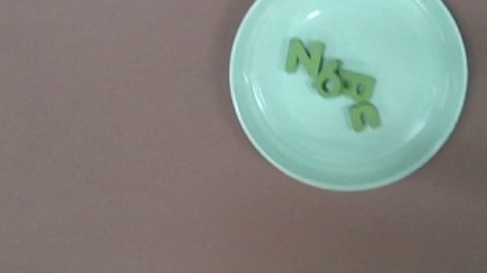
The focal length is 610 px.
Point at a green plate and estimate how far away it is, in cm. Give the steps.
Pixel: (380, 21)
Opposite edges: (230, 73), (467, 73)
Size in pixels = 467 - 230 = 237 px
Actual size ≈ 19.9 cm
Distance from the camera = focal length · actual size / size in pixels = 610 · 19.9 / 237 = 51.2 cm
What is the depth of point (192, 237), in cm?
58.2
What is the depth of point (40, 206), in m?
0.591
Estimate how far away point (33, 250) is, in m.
0.600
